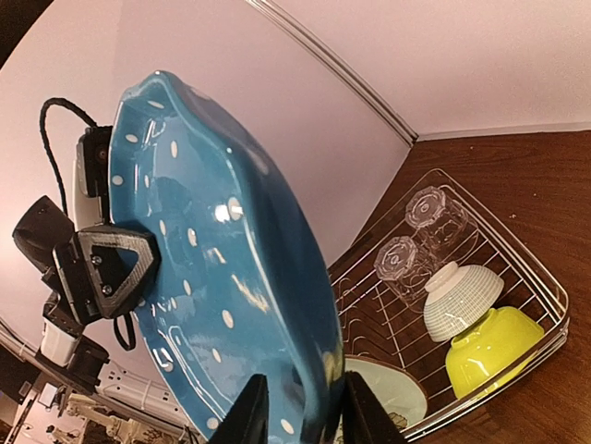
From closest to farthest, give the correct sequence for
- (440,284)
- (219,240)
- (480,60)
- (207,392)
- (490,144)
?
(219,240)
(207,392)
(440,284)
(480,60)
(490,144)

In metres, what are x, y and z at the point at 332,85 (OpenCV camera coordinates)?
(0.080, -0.326, 0.712)

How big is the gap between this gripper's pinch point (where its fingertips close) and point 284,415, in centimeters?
2.8

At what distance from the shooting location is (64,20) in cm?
47.5

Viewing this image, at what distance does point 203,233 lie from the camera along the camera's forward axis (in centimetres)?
12.7

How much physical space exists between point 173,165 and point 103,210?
132 mm

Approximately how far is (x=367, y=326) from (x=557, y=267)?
12.09 inches

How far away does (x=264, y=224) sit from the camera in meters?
0.065

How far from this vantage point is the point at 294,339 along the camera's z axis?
0.064 meters

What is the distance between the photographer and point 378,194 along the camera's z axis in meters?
0.775

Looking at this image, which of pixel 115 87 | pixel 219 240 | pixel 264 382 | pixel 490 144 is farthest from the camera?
pixel 115 87

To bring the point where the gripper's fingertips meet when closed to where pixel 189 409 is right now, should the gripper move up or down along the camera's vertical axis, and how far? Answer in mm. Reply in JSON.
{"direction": "down", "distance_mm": 67}

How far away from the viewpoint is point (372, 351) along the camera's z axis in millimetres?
447

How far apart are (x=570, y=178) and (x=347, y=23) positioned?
1.670 feet

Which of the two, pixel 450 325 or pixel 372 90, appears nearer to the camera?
pixel 450 325

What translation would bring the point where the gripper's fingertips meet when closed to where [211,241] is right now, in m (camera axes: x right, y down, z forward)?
(-0.038, -0.046, 0.032)

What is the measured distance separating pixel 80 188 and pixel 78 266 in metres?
0.063

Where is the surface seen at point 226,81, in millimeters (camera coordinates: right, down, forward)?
(-160, -302, 630)

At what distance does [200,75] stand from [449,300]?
2.060ft

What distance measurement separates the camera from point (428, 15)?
416 mm

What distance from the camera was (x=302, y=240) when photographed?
0.246 ft

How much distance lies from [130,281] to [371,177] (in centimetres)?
66.9

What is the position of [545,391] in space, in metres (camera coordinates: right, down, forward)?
(0.259, 0.181, 0.225)

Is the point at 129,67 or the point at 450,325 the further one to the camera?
the point at 129,67

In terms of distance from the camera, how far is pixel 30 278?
0.523 m

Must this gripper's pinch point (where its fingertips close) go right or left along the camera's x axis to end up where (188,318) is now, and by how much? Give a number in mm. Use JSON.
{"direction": "left", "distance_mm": 63}
